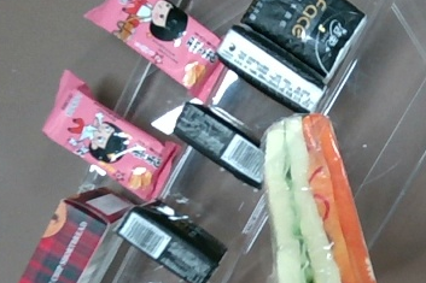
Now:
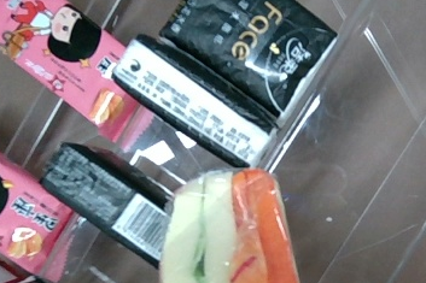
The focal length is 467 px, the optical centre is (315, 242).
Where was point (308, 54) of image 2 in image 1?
[345, 31]
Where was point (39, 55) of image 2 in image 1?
[144, 38]
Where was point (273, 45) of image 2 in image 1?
[320, 25]
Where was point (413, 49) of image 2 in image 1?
[420, 14]
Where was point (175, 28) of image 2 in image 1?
[252, 17]
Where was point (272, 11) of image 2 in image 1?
[318, 1]
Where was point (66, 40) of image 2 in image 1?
[163, 25]
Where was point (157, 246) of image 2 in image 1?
[251, 168]
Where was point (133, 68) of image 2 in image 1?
[230, 48]
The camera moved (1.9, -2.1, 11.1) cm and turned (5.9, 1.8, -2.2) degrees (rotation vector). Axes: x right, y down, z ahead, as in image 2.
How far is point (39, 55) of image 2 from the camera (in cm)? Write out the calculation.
Match in image 1: (144, 38)
Lens distortion: small
Without the rotation = (144, 38) rotated by (-5.9, -1.8, 2.2) degrees = (141, 85)
Shift in x = 141 − 39 = 102 px
Pixels from centre = 141 − 315 = -174 px
Depth = (focal length × move right − pixels from centre × move ahead) / shift = (467 × 1.9 − (-174) × 11.1) / 102 = (887.3 − (-1931.4)) / 102 = 2818.7 / 102 = 27.6 cm
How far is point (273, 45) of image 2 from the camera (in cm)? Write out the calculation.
Match in image 1: (320, 25)
Lens distortion: small
Without the rotation = (320, 25) rotated by (-5.9, -1.8, 2.2) degrees = (313, 81)
Shift in x = 313 − 273 = 40 px
Pixels from centre = 313 − 315 = -2 px
Depth = (focal length × move right − pixels from centre × move ahead) / shift = (467 × 1.9 − (-2) × 11.1) / 40 = (887.3 − (-22.2)) / 40 = 909.5 / 40 = 22.7 cm
